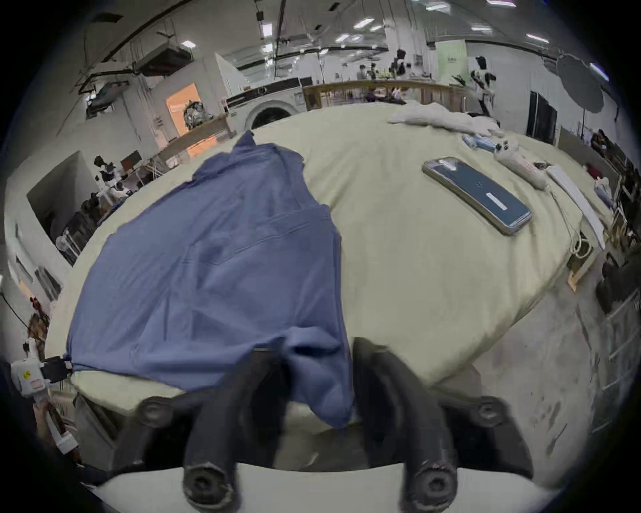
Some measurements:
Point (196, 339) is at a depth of 0.130 meters.
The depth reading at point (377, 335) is 0.114 meters.
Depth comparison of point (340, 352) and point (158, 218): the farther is point (158, 218).
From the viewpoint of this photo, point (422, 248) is 0.146 meters away.
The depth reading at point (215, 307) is 0.145 meters.
